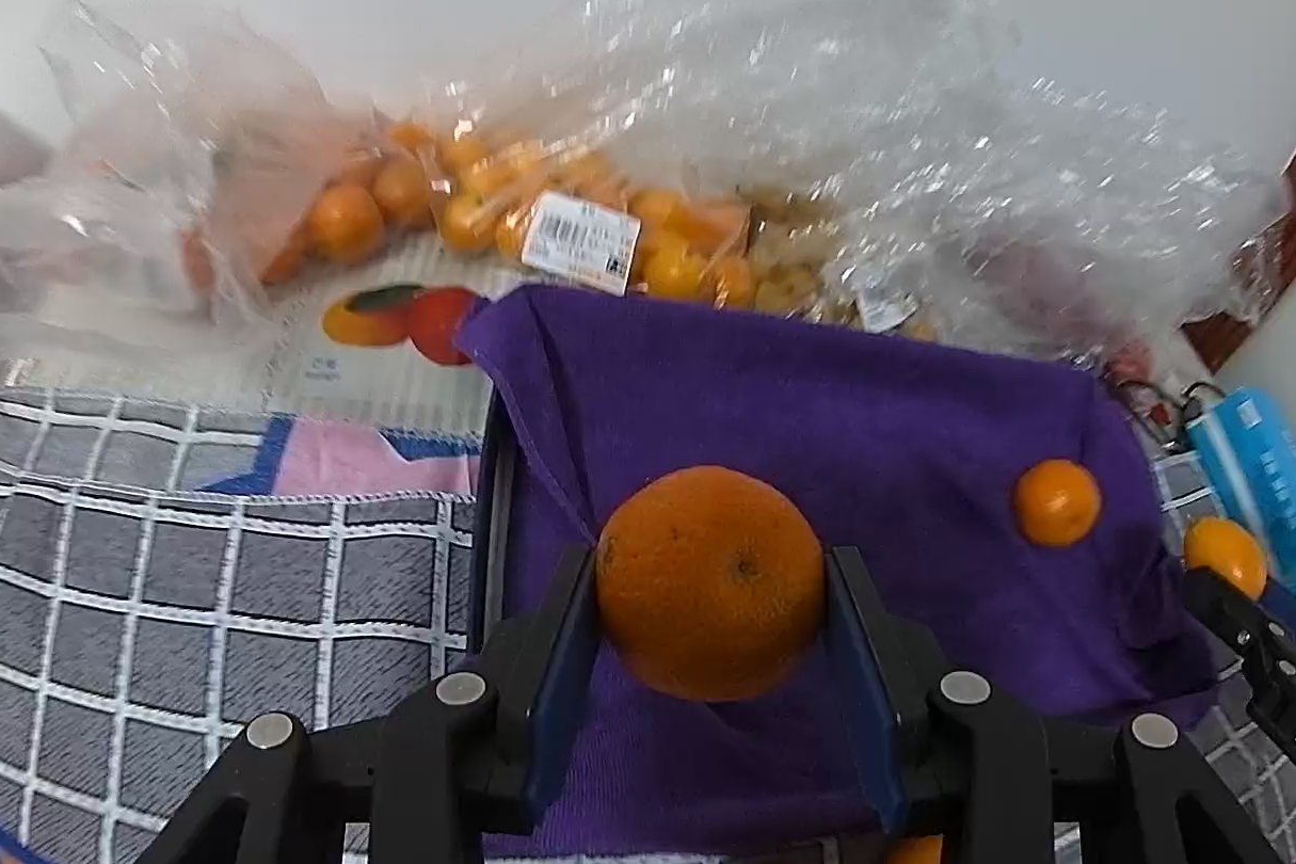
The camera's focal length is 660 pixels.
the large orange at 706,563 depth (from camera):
0.10 m
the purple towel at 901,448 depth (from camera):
0.31 m
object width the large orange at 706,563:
0.04 m
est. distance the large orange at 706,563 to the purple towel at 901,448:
0.22 m
